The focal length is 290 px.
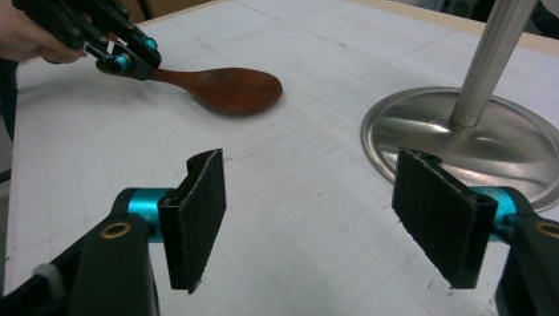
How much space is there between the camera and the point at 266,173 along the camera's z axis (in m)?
0.226

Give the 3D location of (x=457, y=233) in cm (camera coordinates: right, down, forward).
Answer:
(4.5, 1.9, 7.2)

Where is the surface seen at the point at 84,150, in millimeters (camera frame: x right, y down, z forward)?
(-187, -7, 274)

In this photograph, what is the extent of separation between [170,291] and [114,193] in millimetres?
105

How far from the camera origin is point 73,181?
245mm

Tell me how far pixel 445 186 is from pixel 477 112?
0.167 m

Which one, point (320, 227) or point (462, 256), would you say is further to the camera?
point (320, 227)

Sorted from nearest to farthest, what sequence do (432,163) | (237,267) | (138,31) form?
(432,163)
(237,267)
(138,31)

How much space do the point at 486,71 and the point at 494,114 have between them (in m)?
0.061

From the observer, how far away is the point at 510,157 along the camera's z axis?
194 millimetres

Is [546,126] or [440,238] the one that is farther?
[546,126]

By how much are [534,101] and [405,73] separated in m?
0.111

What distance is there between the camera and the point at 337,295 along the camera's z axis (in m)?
0.155

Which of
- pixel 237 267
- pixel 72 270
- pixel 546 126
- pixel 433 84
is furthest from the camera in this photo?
pixel 433 84

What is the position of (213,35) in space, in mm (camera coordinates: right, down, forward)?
(-104, -192, 449)

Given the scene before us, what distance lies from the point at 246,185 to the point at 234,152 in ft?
0.135

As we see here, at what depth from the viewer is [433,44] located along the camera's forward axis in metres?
0.343

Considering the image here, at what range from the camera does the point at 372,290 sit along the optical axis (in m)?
0.155

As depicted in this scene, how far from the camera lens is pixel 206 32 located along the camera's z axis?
46.1 centimetres

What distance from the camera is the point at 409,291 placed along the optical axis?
15.2 centimetres

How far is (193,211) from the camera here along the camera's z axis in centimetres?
7.3

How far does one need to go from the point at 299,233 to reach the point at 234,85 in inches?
7.26

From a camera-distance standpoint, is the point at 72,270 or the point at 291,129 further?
the point at 291,129
